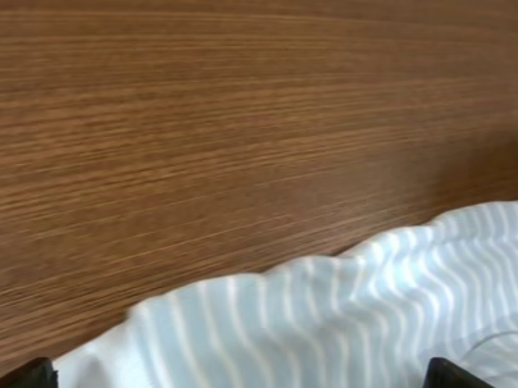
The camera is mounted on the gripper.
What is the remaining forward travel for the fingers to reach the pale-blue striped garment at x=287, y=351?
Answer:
40mm
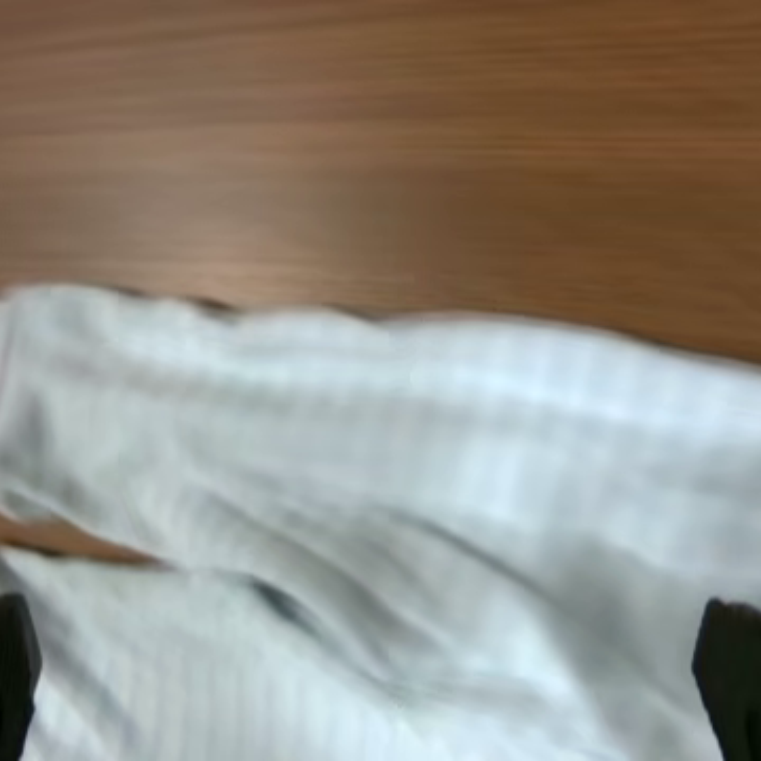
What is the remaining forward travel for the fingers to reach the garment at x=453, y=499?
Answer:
85mm
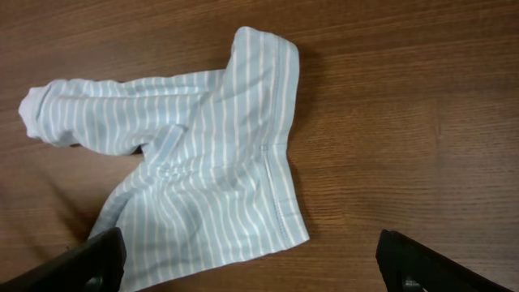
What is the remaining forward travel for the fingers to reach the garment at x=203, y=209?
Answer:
126mm
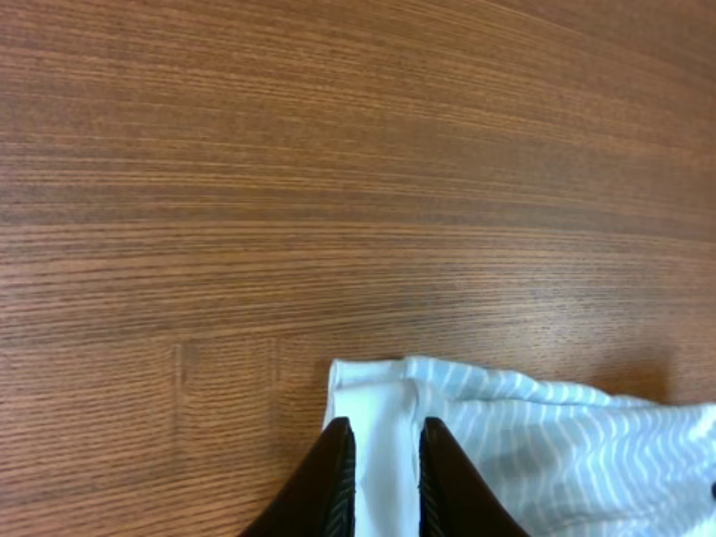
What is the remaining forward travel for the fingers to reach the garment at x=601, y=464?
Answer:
112mm
